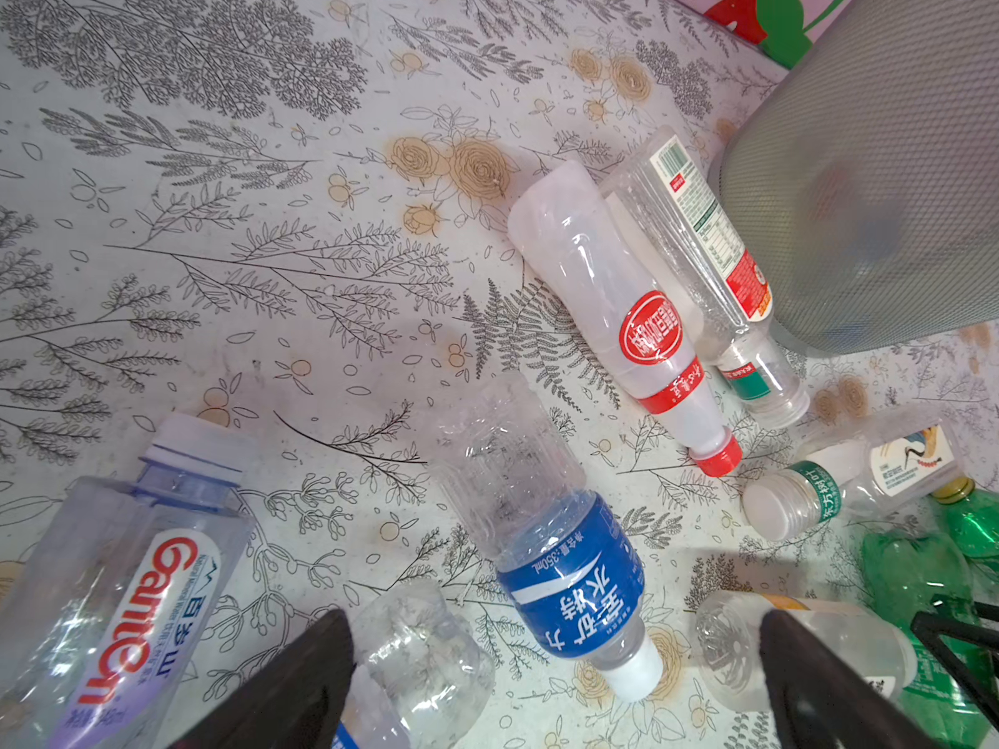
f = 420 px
On a centred gripper, which side is a bumper pad against the barcoded bottle located at (704, 239) least needed, left or right? Answer: left
If paint floods the photo upward from the bottom, does the barcoded bottle located at (704, 239) stay clear of it longer than the blue-labelled bottle located at (562, 563)? Answer: yes
Is it false that the barcoded bottle located at (704, 239) sits right of the photo's centre? Answer: no
If a loop walks image rows from top to bottom, which of the blue-labelled bottle located at (562, 563) or the barcoded bottle located at (704, 239) does it hit last? Answer: the blue-labelled bottle
